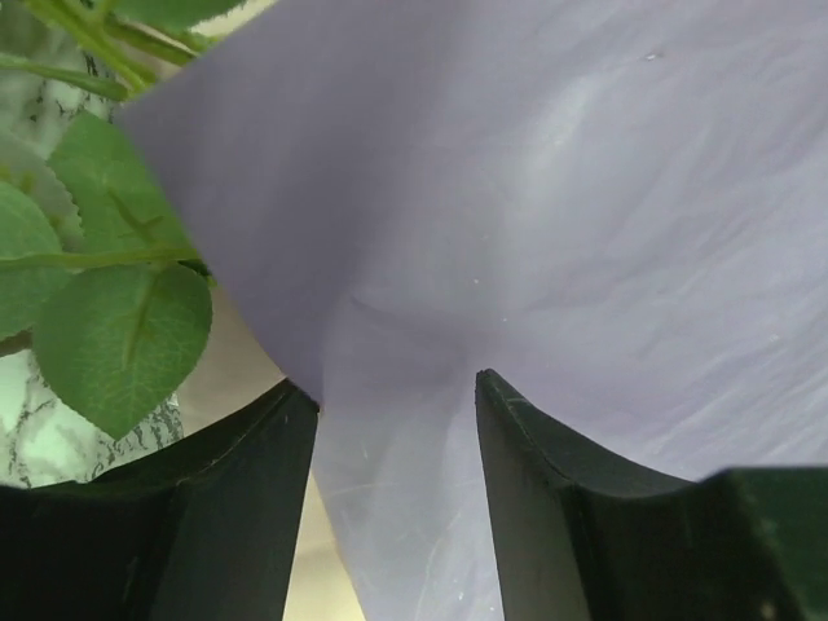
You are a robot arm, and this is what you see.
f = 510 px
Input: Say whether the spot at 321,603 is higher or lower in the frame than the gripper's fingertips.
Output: lower
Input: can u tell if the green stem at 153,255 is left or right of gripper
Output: left
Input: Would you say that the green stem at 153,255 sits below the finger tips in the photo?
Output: no
